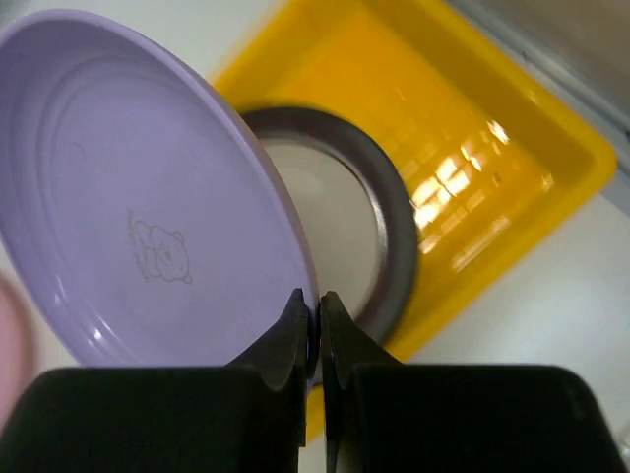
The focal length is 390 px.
Find a yellow bin. Give the pixel, then the depth in centimetres. Not visible? Then just say absent.
Answer:
(x=482, y=138), 30.1 cm
depth from camera for the spot at (x=271, y=233)
(Unit: centimetres) Leave out the unit.
Answer:
14.3
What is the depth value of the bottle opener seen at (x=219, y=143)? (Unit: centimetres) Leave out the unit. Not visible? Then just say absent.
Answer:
absent
